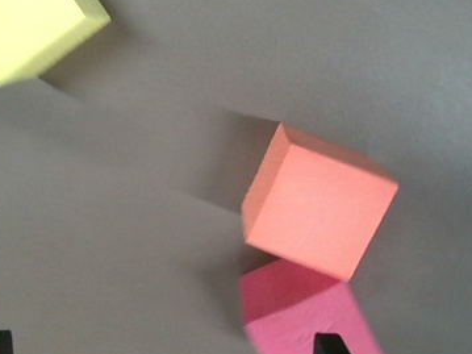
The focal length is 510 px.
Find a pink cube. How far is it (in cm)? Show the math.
Position in the image: (291, 302)
Opposite edges: (255, 349), (353, 300)
Apparent size = √((353 − 255)² + (349 − 300)²) = 110 px
Real size ≈ 6.3 cm
Distance from the camera = focal length × real size ÷ apparent size = 510 × 6.3 ÷ 110 = 29.2 cm
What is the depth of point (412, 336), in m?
0.354
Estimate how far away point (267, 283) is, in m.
0.321
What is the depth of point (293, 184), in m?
0.266
